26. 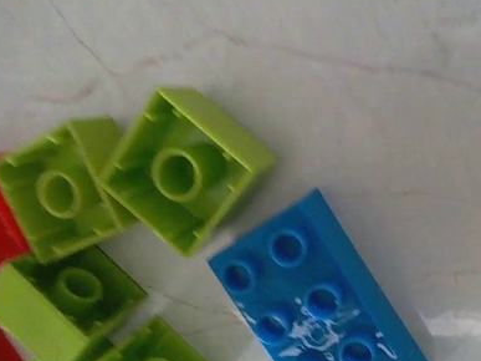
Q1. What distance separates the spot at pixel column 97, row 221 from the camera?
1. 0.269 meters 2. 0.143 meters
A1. 2

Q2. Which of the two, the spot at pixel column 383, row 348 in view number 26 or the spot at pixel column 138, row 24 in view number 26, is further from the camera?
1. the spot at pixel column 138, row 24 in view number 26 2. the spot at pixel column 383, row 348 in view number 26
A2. 1

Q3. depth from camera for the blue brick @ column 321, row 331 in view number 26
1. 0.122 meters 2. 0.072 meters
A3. 1

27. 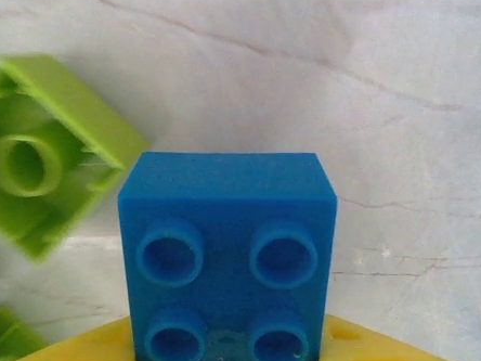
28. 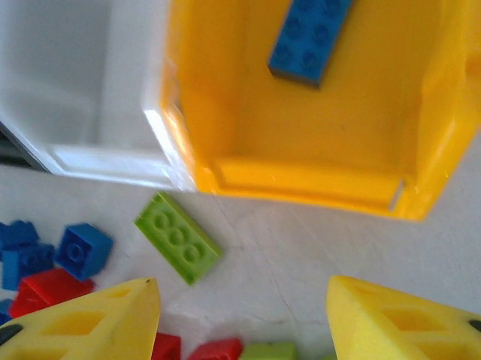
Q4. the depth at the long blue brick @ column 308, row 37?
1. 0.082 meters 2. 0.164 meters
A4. 2

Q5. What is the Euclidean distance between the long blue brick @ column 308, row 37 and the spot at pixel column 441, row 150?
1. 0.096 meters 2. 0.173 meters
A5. 1

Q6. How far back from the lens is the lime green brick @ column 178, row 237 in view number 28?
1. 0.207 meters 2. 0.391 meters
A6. 1

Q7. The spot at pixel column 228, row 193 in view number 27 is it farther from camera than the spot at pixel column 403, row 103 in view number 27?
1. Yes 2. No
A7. 2

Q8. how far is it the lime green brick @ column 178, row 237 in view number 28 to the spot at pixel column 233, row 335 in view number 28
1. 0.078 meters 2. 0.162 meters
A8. 1

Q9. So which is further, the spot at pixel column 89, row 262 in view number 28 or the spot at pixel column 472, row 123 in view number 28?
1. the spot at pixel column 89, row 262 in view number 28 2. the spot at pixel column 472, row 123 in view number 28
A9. 1

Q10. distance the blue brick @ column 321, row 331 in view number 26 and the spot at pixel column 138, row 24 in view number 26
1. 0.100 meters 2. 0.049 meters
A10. 1

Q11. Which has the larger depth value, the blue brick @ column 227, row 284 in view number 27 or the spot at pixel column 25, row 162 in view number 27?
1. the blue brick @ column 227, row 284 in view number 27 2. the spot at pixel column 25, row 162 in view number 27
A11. 2

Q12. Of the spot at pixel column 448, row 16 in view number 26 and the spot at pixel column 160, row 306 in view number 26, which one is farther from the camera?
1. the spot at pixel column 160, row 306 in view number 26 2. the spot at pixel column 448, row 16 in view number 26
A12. 1

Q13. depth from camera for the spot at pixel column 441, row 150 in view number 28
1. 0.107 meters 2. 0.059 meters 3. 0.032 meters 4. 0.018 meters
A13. 1

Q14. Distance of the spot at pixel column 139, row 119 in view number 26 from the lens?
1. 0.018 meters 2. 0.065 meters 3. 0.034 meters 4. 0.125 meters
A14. 4

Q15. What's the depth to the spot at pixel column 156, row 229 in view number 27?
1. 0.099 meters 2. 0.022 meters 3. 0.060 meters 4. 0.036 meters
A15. 3

